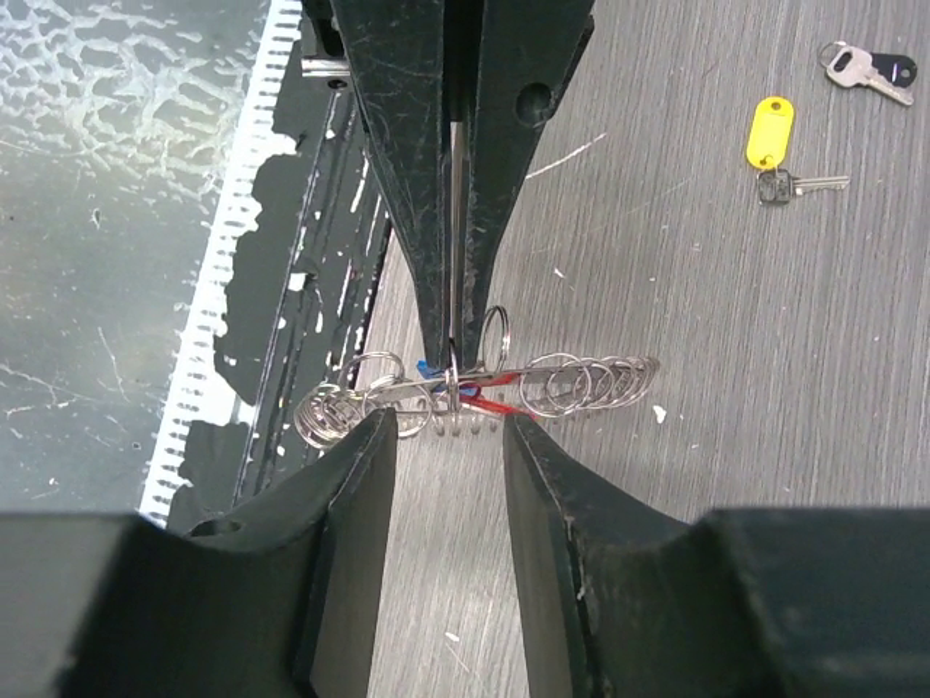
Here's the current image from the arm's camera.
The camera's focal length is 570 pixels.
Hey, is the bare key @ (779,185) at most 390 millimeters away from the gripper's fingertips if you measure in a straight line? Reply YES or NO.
YES

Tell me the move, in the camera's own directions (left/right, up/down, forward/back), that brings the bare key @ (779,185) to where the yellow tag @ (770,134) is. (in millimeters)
left: 4 / up: 32 / forward: 2

